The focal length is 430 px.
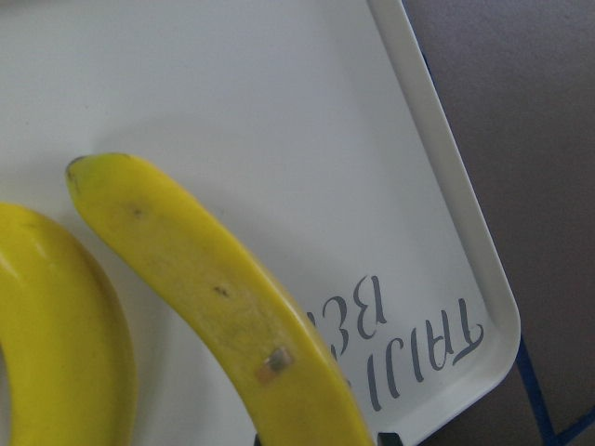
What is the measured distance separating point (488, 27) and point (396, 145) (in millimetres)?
98

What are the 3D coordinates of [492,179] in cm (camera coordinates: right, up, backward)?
(11.3, 2.7, -25.1)

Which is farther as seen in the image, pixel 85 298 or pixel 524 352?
pixel 524 352

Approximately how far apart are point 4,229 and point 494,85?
254 millimetres

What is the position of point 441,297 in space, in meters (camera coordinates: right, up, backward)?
(0.078, -0.040, -0.236)

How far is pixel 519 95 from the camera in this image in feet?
0.850

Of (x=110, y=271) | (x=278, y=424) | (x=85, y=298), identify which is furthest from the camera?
(x=110, y=271)

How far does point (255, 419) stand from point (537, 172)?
0.227m

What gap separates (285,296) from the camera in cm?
13.3

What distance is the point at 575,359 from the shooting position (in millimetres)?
269

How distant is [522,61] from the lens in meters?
0.260

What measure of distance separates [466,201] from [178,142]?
0.498 ft

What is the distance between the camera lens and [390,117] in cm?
22.7

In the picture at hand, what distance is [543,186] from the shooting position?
10.40 inches

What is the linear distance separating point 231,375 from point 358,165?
0.421ft

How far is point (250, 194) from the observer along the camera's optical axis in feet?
0.665

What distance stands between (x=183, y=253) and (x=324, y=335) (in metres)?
0.105

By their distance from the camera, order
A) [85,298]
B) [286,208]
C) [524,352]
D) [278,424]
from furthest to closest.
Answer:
[524,352]
[286,208]
[85,298]
[278,424]

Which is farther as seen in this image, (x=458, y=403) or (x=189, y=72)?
(x=458, y=403)

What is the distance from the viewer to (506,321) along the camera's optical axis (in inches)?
9.55

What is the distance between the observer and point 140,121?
0.187m

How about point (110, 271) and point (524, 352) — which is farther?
point (524, 352)

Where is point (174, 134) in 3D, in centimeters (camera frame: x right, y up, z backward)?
(-5.5, 4.0, -19.2)
